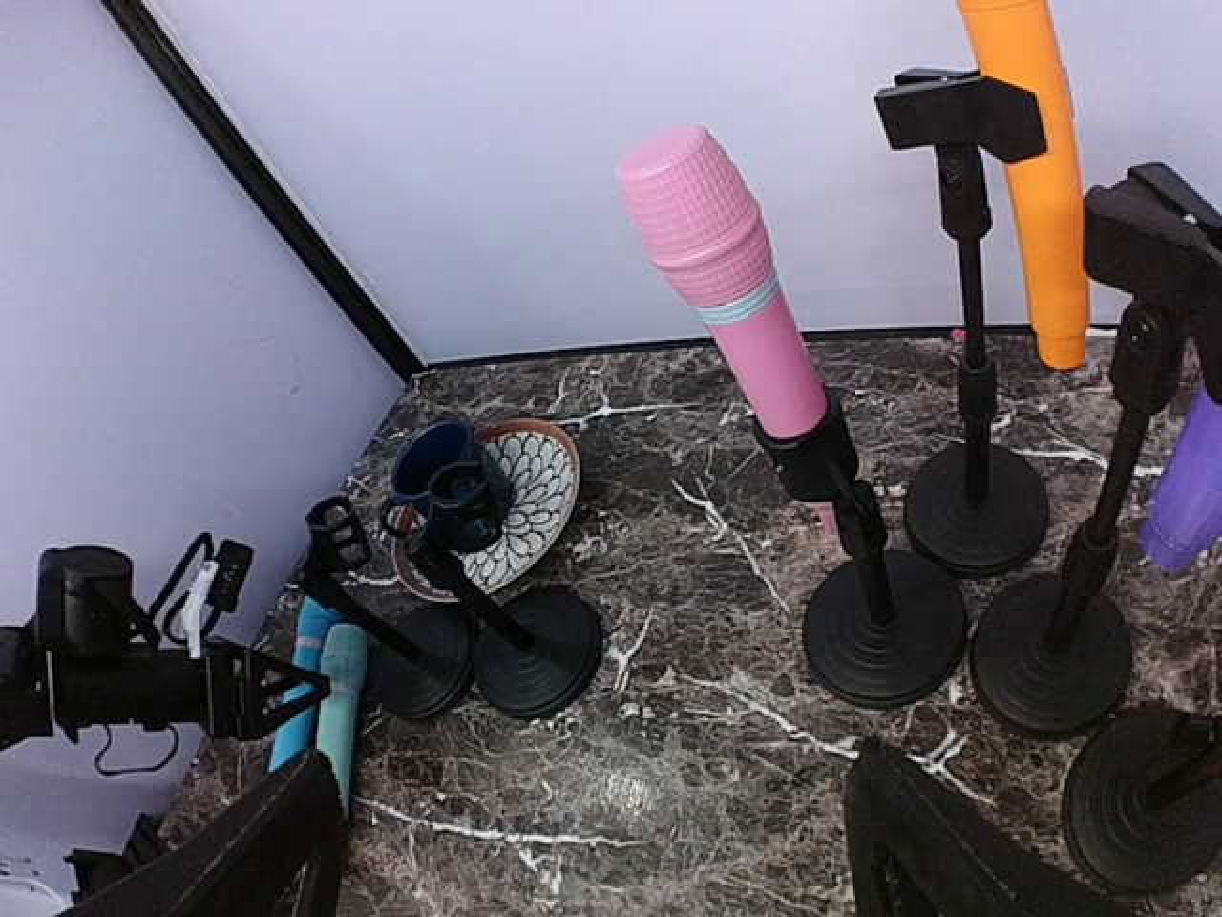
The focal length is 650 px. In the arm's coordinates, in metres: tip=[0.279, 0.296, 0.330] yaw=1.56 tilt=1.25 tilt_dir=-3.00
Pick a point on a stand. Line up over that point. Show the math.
Stand: at (978, 501)
Going straight down, the gripper lands at: (823, 900)
Gap right in the image ≈ 0.158 m
Gap up in the image ≈ 0.228 m
Image right, in the arm's axes = (cos(yaw), sin(yaw)) = (cos(1.56), sin(1.56)) = (0.011, 1.000)
Image up, in the arm's axes = (-sin(yaw), cos(yaw)) = (-1.000, 0.011)
Move = gap right · image right + gap up · image up = 0.158 · (0.011, 1.000) + 0.228 · (-1.000, 0.011) = (-0.226, 0.161) m
Target = tip + move = (0.279, 0.296) + (-0.226, 0.161) = (0.053, 0.457) m
Distance to move = √((-0.226)² + 0.161²) = 0.277 m
Lined up already (within 0.02 m)? 0.277 ≥ 0.02, so no
